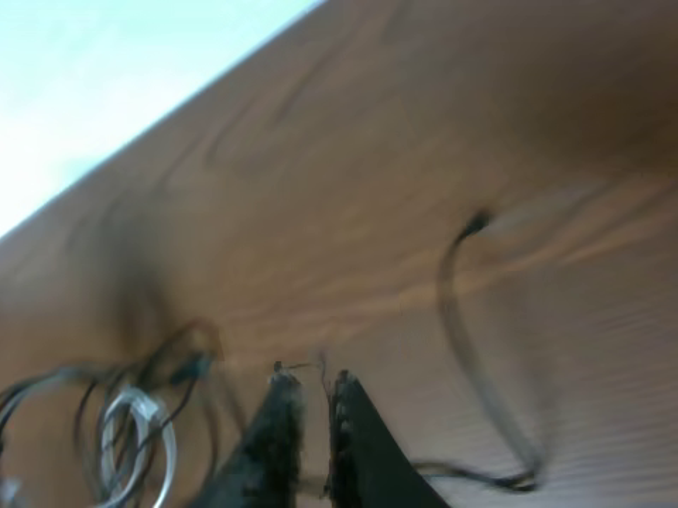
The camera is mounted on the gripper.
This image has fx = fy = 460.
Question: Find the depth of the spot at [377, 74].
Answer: The range from the camera to the spot at [377, 74] is 0.436 metres.

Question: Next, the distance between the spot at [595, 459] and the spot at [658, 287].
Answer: The spot at [595, 459] and the spot at [658, 287] are 0.114 metres apart.

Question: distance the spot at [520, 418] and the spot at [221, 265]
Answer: Between the spot at [520, 418] and the spot at [221, 265], the distance is 0.315 metres.

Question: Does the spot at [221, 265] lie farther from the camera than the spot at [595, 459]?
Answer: yes

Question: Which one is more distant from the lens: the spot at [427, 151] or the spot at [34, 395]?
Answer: Out of the spot at [427, 151] and the spot at [34, 395], the one further from the camera is the spot at [34, 395].

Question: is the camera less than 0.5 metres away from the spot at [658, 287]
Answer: yes

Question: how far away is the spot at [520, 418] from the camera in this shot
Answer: The distance between the lens and the spot at [520, 418] is 0.319 metres.

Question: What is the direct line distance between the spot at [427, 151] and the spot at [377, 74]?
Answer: The actual distance between the spot at [427, 151] and the spot at [377, 74] is close to 0.101 metres.

